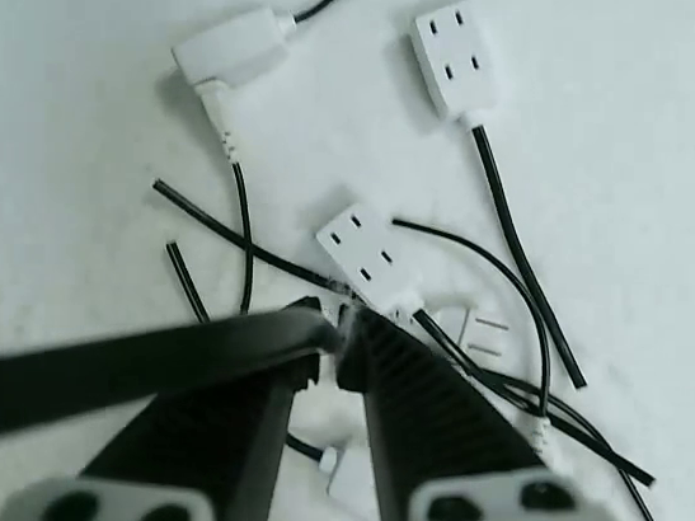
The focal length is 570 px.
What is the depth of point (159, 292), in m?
0.287
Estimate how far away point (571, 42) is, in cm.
27.0
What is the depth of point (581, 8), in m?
0.270
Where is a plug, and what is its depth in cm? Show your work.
Location: (446, 37)
Endpoints: (436, 10), (472, 111)
Span in pixels = √((472 - 436)² + (111 - 10)²) = 107 px
Actual span ≈ 4.9 cm
Depth = focal length · actual span / span in pixels = 570 · 4.9 / 107 = 26.1 cm
